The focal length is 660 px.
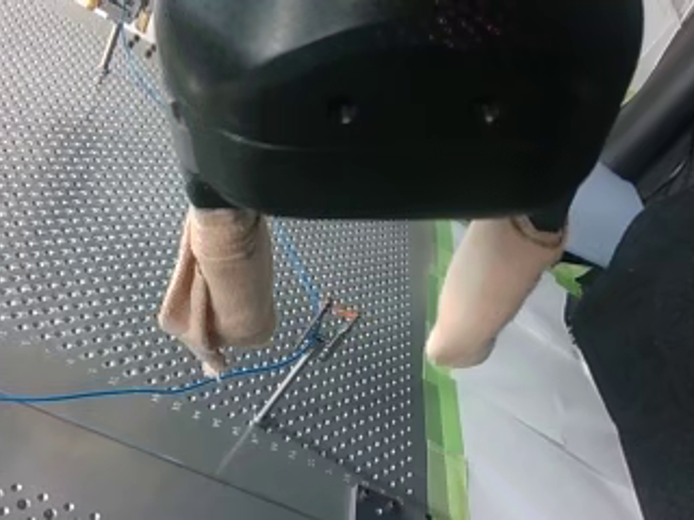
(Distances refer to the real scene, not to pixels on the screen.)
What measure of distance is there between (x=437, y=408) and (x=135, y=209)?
0.426 metres

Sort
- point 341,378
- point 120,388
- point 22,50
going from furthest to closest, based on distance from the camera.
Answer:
point 22,50
point 341,378
point 120,388

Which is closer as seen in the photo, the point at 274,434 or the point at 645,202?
the point at 274,434

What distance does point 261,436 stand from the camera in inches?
24.48

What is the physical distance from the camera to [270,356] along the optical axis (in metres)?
0.705

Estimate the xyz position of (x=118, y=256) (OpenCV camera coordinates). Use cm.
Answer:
(-24.4, -0.3, 69.5)

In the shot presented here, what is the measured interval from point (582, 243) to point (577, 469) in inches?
21.33

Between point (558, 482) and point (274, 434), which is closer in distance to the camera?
point (274, 434)

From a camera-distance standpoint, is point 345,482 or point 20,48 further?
point 20,48

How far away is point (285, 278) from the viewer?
0.813 m

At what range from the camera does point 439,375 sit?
0.836 m

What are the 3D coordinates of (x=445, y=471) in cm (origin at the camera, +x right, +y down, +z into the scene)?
(10.8, 23.1, 71.9)

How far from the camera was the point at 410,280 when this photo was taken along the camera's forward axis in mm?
962

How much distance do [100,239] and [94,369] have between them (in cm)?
17.3

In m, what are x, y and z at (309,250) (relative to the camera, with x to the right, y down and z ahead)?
(-0.051, -0.013, 0.884)

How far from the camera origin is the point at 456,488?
0.708m

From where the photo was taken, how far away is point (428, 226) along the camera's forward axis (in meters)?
1.114

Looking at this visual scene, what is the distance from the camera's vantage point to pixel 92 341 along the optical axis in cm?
60.0

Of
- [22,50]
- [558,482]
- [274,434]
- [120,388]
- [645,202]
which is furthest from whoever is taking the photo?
[645,202]

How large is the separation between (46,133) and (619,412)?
87.9cm

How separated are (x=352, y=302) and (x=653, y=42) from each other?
1251 millimetres

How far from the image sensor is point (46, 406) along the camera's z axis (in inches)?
20.89

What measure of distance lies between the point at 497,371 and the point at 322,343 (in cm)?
42.7
